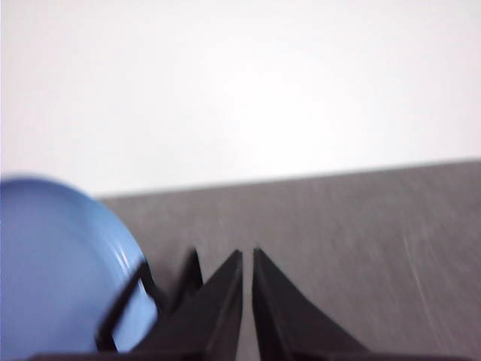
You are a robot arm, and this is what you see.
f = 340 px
You're trying to reach the blue plate at <59, 264>. Move left or right?
Answer: left
You're trying to reach the rack at <123, 301>. Move left or right?
Answer: left
What's the distance to the blue plate at <59, 264> from the camera position in mm? Number only.
Answer: 330
How far is the rack at <123, 301> in front of your fingers, counting only the gripper's forward direction in mm? Number only.
Answer: 131
